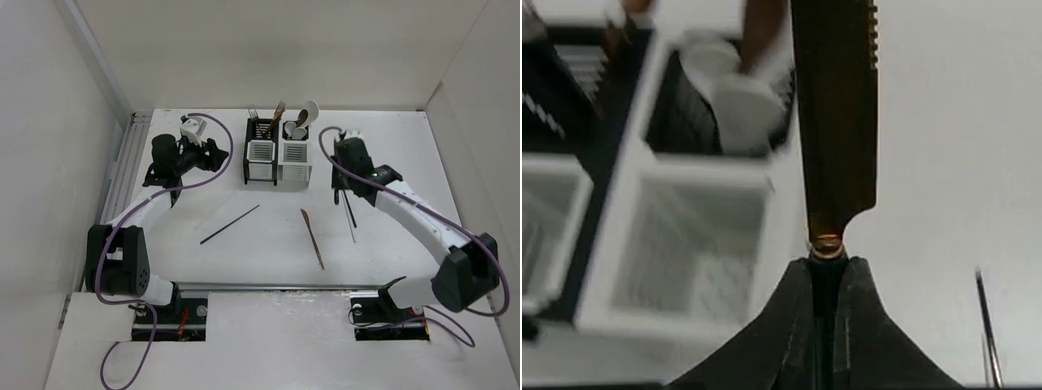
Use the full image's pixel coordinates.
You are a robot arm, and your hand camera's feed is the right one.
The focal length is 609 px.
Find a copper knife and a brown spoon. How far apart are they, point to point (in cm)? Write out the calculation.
Copper knife: at (829, 23), depth ≈ 10.1 cm
Brown spoon: at (763, 12), depth ≈ 33.4 cm
Gap in the image plane ≈ 8.5 cm
Depth gap = 33.4 − 10.1 = 23.3 cm
Total distance = √(gap in the image plane² + depth gap²) = √(8.5² + 23.3²) = 24.8 cm
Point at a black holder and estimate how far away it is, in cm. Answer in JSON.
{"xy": [547, 115], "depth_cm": 41.9}
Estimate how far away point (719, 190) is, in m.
0.336
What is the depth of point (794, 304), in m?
0.110
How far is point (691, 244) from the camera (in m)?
0.404
